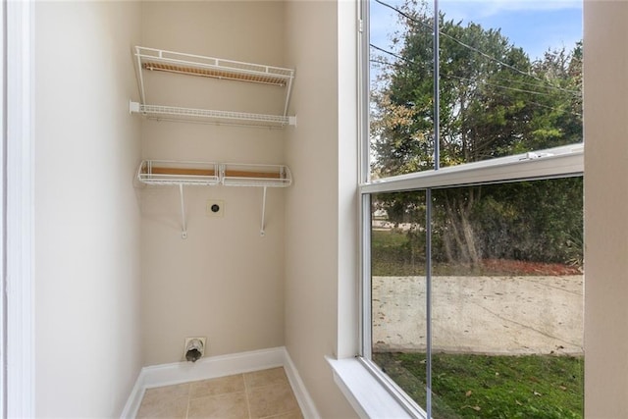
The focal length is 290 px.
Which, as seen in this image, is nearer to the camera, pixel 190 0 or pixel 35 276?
pixel 35 276

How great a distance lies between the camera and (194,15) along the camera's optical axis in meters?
2.02

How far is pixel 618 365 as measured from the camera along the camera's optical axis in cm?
39

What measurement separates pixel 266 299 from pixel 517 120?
1945 mm

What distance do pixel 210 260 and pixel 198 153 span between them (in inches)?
29.9

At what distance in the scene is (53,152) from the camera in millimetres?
908

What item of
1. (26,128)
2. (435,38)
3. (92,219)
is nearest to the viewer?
(26,128)

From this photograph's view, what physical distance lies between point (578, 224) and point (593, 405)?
1.01ft

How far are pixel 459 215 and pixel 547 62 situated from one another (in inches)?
15.6

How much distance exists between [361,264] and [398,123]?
61cm

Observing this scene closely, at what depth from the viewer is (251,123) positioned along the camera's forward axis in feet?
6.92

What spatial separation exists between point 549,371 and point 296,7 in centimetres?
219

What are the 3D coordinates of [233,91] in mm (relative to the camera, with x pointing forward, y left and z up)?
(2096, 587, 854)

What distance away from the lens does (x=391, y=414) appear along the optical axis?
3.20 feet

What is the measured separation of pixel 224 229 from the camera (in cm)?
209

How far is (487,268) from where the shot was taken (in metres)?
0.73

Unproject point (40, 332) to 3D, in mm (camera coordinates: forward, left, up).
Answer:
(829, 784, -352)

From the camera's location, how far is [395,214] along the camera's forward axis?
1097mm

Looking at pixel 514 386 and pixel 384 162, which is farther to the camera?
pixel 384 162

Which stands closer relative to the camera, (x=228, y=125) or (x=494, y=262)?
(x=494, y=262)

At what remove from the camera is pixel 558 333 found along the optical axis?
596mm

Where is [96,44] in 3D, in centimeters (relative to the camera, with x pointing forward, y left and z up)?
(120, 90, 69)

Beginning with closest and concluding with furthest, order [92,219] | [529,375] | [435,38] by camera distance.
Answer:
[529,375] < [435,38] < [92,219]
